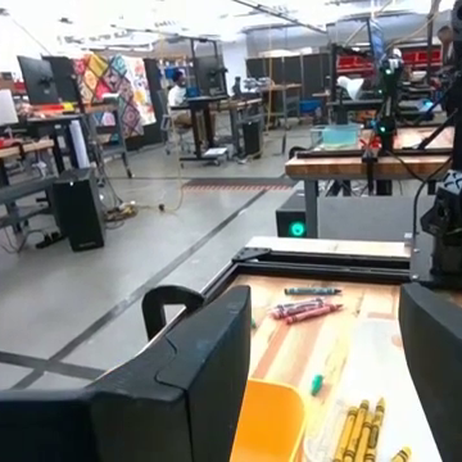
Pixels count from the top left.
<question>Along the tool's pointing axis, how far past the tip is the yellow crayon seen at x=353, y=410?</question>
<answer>That'd be 24.4 cm.</answer>
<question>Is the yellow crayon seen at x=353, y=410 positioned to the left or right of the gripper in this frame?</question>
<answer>Hmm, right.</answer>
